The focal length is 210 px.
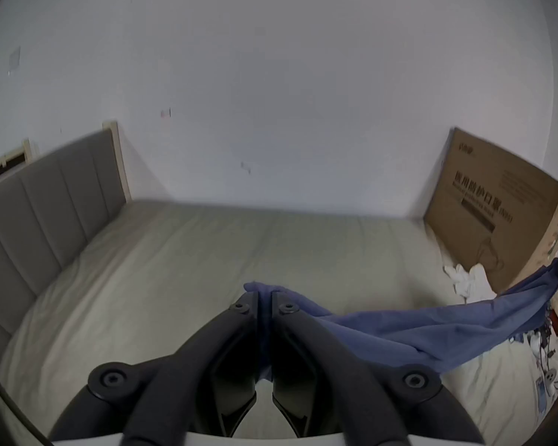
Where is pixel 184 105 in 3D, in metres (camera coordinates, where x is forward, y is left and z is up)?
(0.670, 0.363, 0.449)

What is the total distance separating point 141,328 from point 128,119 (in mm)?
826

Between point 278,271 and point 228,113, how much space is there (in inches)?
23.12

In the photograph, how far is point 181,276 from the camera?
0.54 metres

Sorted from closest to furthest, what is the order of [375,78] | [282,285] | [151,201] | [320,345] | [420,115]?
1. [320,345]
2. [282,285]
3. [375,78]
4. [420,115]
5. [151,201]

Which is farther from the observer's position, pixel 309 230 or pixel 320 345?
pixel 309 230

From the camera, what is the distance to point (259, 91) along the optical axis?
655mm

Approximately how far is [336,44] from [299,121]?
0.34 meters

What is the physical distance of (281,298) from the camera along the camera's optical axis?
0.333 ft

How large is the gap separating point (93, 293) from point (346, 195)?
3.255ft

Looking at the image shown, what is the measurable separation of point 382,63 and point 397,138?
31.3 centimetres

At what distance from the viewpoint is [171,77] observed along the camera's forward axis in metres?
0.60

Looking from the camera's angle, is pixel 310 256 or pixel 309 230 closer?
pixel 310 256

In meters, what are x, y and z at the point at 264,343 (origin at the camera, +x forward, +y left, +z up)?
(0.090, 0.006, -0.057)

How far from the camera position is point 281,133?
74.6 cm

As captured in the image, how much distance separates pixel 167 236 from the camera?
0.68 meters

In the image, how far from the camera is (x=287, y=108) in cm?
69.3

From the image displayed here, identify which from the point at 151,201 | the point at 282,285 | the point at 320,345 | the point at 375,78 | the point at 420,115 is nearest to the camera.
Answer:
the point at 320,345

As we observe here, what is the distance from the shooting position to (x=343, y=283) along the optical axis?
587 millimetres

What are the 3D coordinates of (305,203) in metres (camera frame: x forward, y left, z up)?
(0.912, -0.114, 0.086)

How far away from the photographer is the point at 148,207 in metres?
0.82

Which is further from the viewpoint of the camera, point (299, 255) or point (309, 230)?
point (309, 230)

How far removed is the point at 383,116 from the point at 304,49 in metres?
0.39
